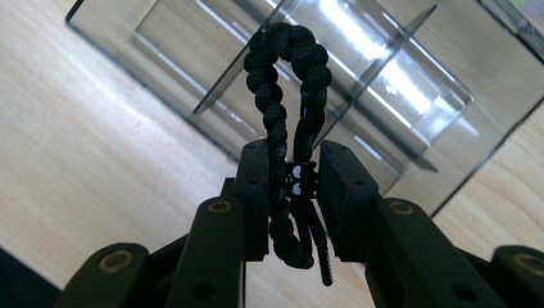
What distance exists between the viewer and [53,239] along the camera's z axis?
0.176m

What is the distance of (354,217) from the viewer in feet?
0.253

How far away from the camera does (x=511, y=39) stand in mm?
164

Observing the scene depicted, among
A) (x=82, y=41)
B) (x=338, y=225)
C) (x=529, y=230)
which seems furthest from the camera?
(x=529, y=230)

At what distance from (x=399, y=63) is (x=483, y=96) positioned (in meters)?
0.056

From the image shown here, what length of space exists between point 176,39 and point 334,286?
186 mm

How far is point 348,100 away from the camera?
0.167 metres

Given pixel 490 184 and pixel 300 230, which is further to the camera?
pixel 490 184

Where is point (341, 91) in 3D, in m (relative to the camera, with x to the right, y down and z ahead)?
(0.042, -0.038, 0.166)

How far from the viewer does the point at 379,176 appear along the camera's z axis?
6.87 inches

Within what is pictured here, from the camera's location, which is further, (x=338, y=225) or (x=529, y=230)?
(x=529, y=230)

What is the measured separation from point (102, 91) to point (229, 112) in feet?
0.250

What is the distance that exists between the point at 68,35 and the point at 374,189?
18.5cm

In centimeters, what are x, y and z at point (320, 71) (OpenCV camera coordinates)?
(1.5, -2.6, 8.5)

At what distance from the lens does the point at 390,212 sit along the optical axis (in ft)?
0.230

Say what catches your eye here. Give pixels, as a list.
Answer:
- clear divided box (412,96)
- black braided bracelet (282,71)

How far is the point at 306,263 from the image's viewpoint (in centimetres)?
9.7

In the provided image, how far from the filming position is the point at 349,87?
165mm
